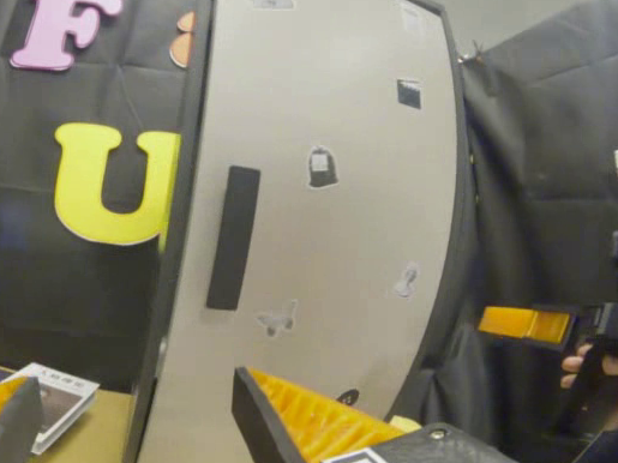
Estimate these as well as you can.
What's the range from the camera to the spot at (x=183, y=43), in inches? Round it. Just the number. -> 38
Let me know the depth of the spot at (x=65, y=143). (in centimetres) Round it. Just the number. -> 79
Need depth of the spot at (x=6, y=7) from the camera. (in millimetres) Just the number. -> 684
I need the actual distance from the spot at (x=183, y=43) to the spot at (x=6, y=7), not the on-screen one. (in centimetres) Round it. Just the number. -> 58
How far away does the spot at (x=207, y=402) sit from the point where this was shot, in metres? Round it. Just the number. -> 0.44
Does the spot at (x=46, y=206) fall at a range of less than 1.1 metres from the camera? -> yes
